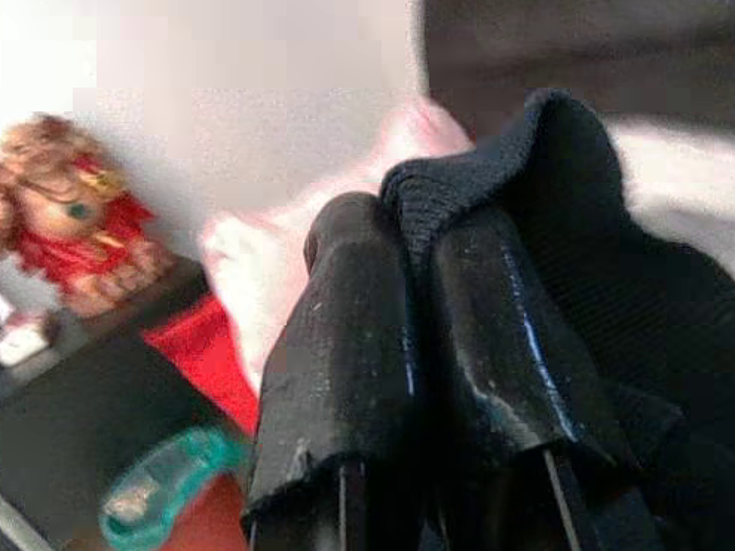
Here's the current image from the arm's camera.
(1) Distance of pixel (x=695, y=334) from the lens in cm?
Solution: 9.6cm
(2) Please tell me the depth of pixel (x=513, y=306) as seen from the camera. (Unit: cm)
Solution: 6.2cm
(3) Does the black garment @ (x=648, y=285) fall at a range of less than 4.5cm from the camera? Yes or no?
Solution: no
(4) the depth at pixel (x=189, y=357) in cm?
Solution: 86.3cm
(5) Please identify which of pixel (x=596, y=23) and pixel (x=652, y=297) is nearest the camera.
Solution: pixel (x=652, y=297)
